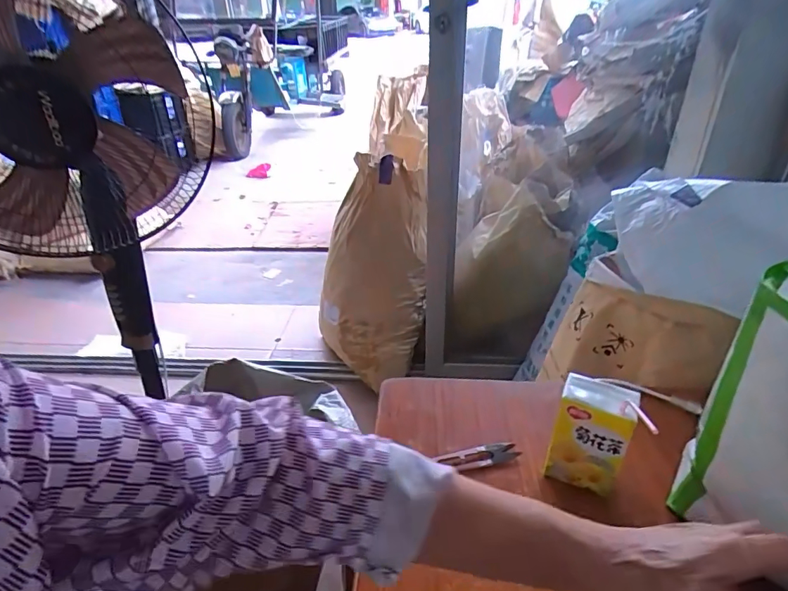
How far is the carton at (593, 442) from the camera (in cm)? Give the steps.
Edge pixels: (615, 384), (580, 488)
True size ≈ 10.7 cm
Size in the image = √((615 − 580)² + (488 − 384)²) = 110 px
Focal length ≈ 460 px
Distance = focal length × true size / size in the image = 460 × 10.7 / 110 = 44.7 cm
